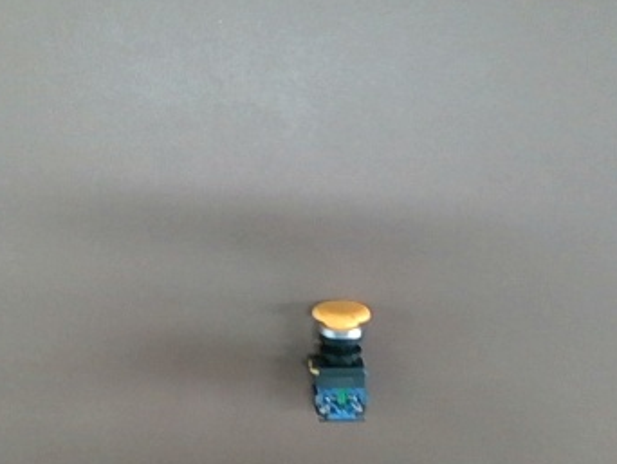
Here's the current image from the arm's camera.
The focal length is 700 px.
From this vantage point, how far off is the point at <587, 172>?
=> Roughly 49.5 cm.
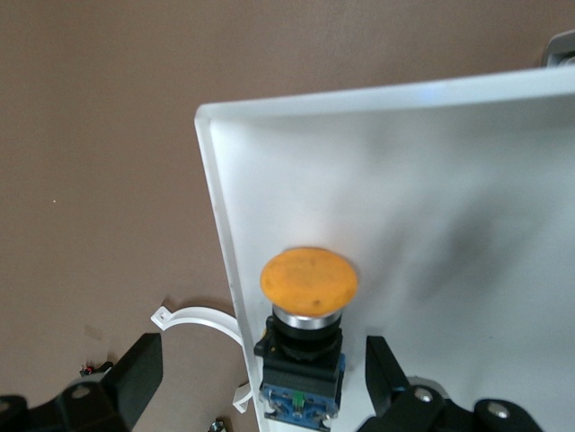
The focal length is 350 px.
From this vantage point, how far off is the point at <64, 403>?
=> Roughly 10.0 cm.
